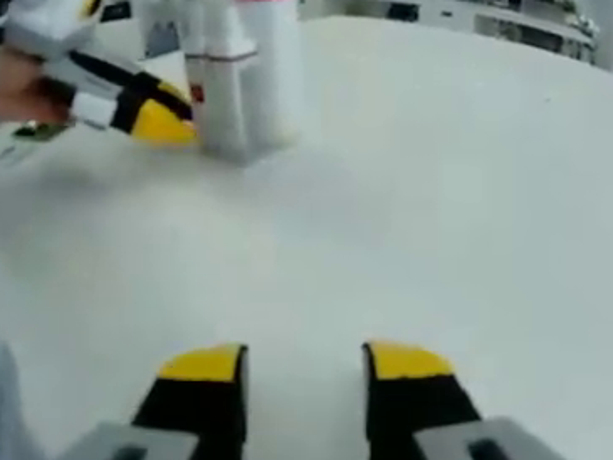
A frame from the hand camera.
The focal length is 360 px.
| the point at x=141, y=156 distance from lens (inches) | 11.7 |
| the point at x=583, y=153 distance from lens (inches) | 11.1 |
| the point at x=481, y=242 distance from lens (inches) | 7.7 |
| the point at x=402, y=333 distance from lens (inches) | 6.0 |
